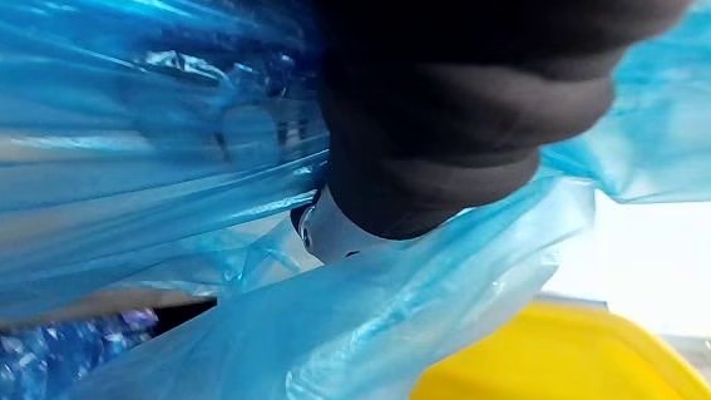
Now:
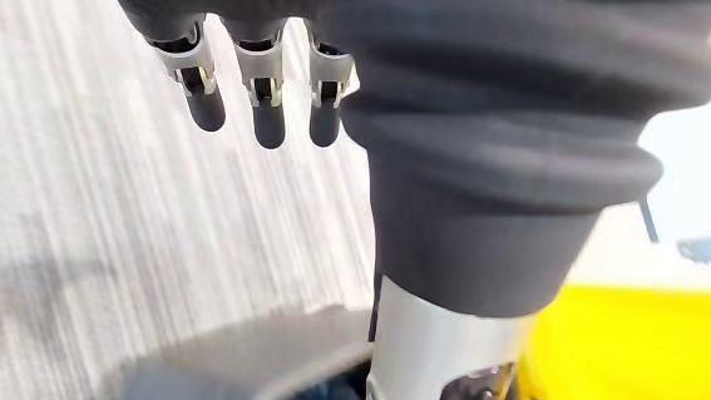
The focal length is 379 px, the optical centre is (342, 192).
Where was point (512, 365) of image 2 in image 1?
moved
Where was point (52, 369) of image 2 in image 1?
out of view
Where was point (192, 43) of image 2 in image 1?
moved
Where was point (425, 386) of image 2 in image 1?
moved
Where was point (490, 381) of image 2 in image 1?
moved
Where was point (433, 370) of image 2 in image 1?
moved
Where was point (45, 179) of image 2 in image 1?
out of view
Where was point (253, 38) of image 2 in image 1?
on the gripper
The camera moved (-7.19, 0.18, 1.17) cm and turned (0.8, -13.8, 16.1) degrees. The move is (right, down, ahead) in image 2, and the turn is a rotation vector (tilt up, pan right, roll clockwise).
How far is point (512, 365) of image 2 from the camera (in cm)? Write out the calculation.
Same point in image 1: it moved, so can't triangulate
Depth ≈ 12.0 cm
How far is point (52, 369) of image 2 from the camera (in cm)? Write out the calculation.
Same point in image 1: out of view, so can't triangulate
Depth ≈ 39.3 cm
